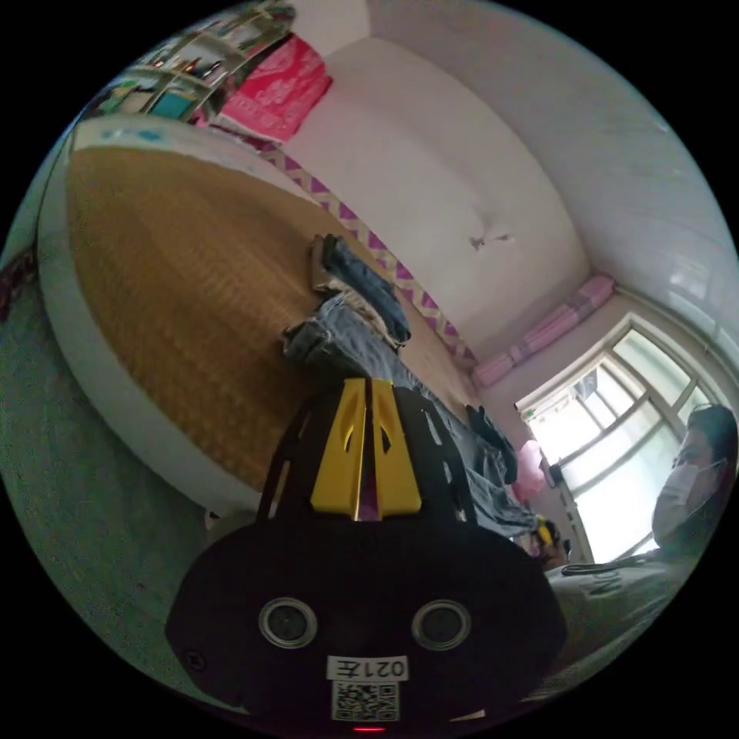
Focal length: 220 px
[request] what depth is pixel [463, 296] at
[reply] Around 224.6 centimetres.
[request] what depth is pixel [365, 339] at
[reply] Around 56.0 centimetres.
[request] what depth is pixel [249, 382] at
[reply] Around 22.8 centimetres.
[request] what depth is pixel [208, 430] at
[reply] Around 16.7 centimetres.
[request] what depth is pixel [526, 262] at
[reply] Around 187.4 centimetres.
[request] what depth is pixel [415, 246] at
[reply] Around 200.2 centimetres.
